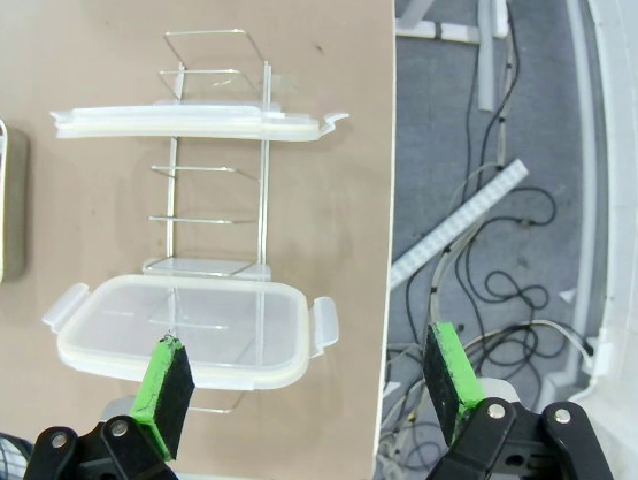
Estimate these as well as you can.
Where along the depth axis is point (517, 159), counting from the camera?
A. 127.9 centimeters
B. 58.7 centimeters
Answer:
A
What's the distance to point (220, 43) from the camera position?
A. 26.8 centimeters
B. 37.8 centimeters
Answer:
B
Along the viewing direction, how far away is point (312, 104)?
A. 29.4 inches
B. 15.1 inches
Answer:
B
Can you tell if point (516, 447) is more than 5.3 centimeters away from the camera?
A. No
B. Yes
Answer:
B
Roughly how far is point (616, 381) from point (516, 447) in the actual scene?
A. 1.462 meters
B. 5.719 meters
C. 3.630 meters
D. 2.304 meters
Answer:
A
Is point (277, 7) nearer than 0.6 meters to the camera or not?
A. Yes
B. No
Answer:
A
